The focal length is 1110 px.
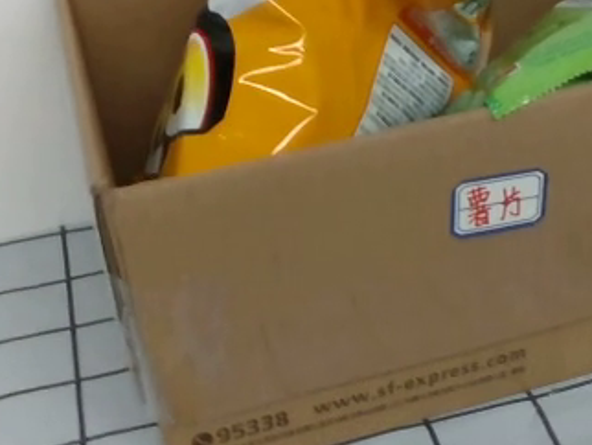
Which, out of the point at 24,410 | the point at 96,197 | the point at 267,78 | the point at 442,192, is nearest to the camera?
the point at 96,197

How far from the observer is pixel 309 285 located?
1.358ft

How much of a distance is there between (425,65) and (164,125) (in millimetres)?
120

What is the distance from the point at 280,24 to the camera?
460 millimetres

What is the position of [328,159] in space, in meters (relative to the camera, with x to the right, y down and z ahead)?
(0.011, -0.022, 0.384)

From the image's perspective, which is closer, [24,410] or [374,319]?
[374,319]

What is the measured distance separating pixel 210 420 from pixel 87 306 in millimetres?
157

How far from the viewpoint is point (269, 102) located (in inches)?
17.93

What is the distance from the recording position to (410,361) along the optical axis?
1.498 feet

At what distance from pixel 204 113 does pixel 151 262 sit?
8.7 centimetres

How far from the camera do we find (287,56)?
461 mm

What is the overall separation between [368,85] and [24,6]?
0.632 feet

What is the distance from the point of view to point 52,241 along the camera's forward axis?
63.2 cm

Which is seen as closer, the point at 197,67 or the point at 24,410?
the point at 197,67

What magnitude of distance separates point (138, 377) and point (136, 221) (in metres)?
0.088

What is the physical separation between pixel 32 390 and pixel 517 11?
32.8 centimetres

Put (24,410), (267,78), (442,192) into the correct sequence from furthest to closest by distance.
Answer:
(24,410) > (267,78) > (442,192)

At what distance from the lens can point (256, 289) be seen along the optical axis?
40.8 cm

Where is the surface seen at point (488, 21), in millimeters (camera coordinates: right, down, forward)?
(86, -90, 493)

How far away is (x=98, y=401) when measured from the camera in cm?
52.2

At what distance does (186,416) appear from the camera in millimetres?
440

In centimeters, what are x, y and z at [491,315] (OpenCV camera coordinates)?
(8.1, 3.8, 45.3)

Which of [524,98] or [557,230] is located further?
[557,230]
